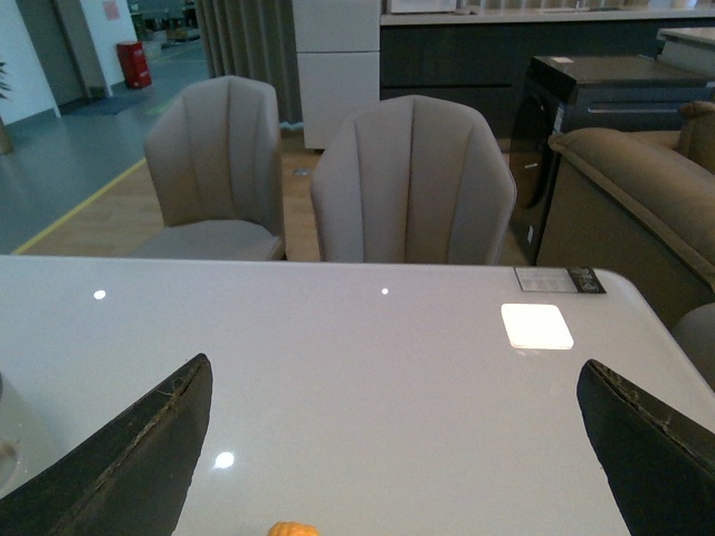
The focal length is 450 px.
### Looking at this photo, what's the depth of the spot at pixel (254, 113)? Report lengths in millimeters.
approximately 1230 millimeters

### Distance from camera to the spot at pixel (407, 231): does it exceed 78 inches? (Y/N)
N

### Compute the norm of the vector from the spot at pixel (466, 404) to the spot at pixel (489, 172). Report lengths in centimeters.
approximately 55.8 centimeters

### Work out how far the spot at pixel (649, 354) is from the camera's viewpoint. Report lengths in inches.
approximately 24.3 inches

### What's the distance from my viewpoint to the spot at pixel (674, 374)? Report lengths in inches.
approximately 23.0 inches

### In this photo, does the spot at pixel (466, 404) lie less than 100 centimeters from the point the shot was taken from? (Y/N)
Y

